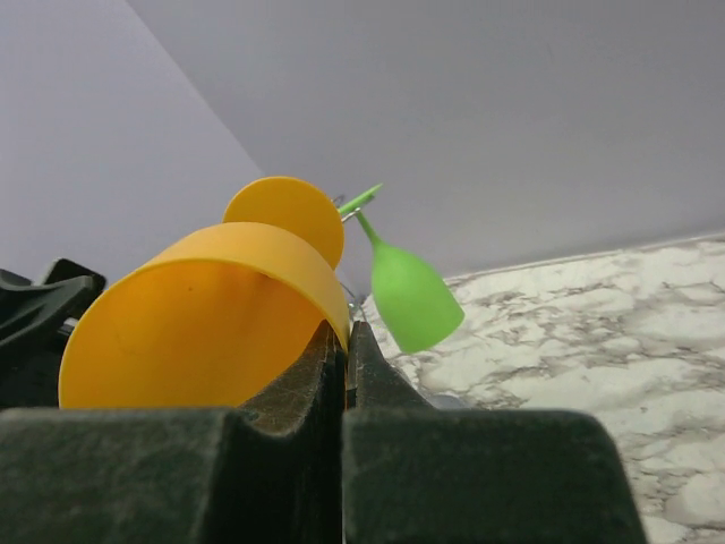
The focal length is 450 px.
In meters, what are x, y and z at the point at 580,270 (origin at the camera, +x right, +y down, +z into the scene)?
(0.345, -0.008, 0.711)

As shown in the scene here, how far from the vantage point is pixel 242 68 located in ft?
2.750

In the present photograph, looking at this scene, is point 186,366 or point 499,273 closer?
point 186,366

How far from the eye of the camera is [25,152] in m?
0.714

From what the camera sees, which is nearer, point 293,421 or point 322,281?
point 293,421

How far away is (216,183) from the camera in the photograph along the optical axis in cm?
93.4

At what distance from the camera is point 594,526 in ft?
0.091

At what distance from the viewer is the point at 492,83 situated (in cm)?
62.9

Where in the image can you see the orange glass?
(193, 329)

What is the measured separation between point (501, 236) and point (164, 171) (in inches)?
25.81

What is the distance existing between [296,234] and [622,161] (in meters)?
0.547

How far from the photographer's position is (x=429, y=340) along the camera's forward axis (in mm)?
457

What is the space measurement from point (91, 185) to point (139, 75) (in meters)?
0.254

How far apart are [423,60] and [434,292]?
39.0 cm

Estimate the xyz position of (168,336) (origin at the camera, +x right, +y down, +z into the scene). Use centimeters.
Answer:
(-7.2, 2.2, 16.2)

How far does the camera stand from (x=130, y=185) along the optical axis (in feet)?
2.673

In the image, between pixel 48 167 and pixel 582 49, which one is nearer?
pixel 582 49

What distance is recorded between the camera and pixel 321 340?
0.120m
